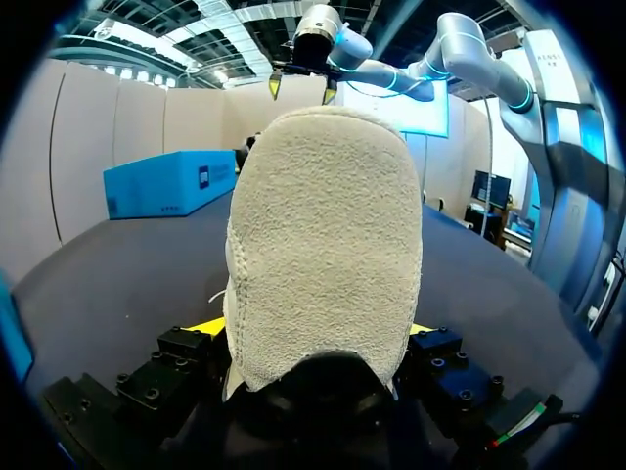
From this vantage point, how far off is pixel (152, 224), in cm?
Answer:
33.7 cm.
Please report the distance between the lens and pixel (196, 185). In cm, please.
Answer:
41.4 cm.
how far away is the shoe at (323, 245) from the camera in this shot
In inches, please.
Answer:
2.2 in.
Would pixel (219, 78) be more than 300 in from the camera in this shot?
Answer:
No.
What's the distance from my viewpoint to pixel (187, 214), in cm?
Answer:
38.8 cm.
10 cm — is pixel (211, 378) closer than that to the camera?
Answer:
Yes.
